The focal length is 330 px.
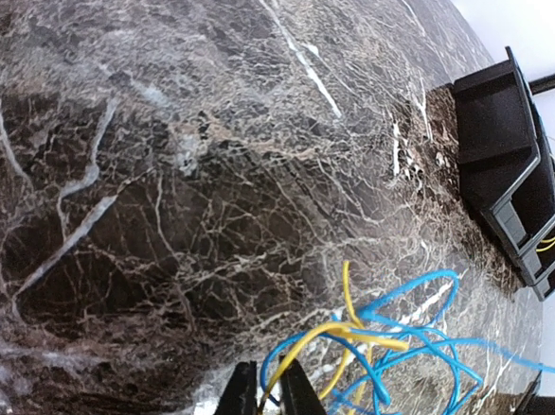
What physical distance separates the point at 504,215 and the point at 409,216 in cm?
11.2

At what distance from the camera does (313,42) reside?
6.58 inches

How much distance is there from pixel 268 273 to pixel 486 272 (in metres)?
0.27

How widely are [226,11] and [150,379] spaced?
0.514ft

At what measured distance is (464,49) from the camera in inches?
15.58

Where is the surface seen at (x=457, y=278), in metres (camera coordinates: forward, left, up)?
(0.233, -0.147, -0.058)

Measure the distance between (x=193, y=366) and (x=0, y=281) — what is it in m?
0.07

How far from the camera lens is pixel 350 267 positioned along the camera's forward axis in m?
0.15

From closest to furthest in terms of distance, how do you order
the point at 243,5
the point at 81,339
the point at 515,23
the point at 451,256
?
1. the point at 81,339
2. the point at 243,5
3. the point at 451,256
4. the point at 515,23

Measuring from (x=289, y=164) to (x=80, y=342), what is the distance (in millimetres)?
107

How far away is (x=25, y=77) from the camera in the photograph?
7.8 cm

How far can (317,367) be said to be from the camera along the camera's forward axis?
0.13 metres

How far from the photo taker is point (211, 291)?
0.360ft

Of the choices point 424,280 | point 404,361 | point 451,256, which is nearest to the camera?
point 404,361

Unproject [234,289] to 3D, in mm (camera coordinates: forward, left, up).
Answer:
(115, 16, -30)

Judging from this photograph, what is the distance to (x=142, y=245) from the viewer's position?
98 millimetres

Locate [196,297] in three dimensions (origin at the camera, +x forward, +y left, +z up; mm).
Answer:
(106, 27, -31)

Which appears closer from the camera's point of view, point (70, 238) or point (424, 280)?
point (70, 238)

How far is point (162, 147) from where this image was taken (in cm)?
10.7

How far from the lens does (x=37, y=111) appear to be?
0.08 metres

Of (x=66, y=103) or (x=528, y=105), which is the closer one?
(x=66, y=103)

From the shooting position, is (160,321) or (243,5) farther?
(243,5)

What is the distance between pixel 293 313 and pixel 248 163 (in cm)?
6.4
